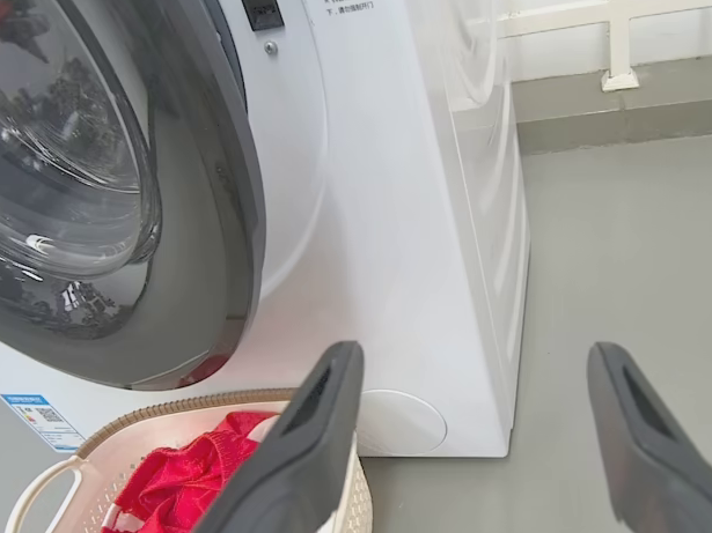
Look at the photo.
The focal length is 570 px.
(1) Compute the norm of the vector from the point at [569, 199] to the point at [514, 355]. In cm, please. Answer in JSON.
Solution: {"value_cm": 41.6}
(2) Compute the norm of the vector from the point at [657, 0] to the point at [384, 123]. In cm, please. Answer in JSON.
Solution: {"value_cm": 91.3}
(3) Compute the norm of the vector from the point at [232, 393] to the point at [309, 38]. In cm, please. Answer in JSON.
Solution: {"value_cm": 36.4}
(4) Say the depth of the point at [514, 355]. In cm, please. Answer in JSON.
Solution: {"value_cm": 63.6}
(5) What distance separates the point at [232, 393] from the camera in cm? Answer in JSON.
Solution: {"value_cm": 59.5}
